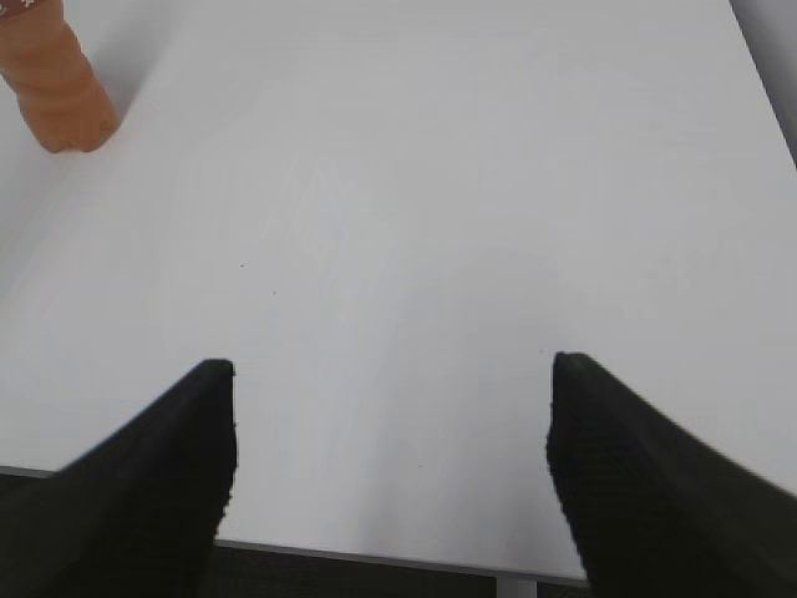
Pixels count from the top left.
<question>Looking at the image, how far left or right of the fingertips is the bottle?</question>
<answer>8.6 inches left</answer>
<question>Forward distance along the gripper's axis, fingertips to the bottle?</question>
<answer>13.3 inches</answer>
